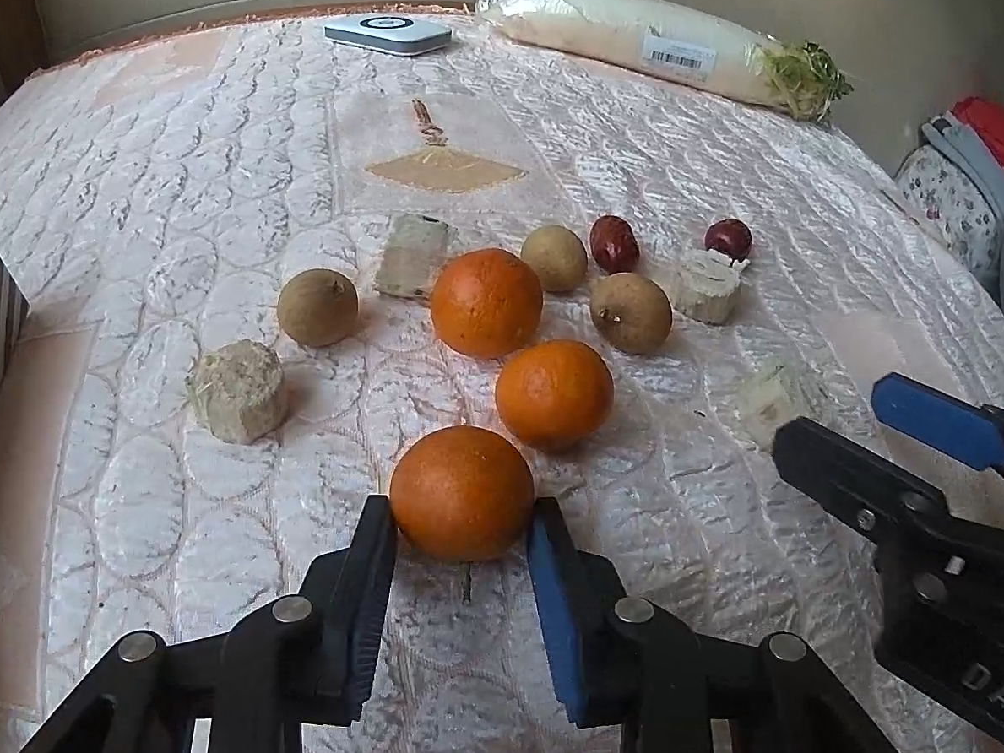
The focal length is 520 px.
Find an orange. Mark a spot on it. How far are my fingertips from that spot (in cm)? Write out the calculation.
Where the fingertips would meet: at (457, 526), depth ≈ 13.1 cm
Orange: at (463, 492), depth ≈ 10.6 cm
Forward = object depth − fingertip depth = 10.6 − 13.1 = -2.5 cm
Right of the fingertips ≈ 0.1 cm
Down from the fingertips ≈ -1.4 cm
Distance = √(forward² + right² + down²) = √((-2.5)² + 0.1² + (-1.4)²) = 2.9 cm
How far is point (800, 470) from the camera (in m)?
0.116
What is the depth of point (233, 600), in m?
0.113
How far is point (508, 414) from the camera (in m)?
0.135
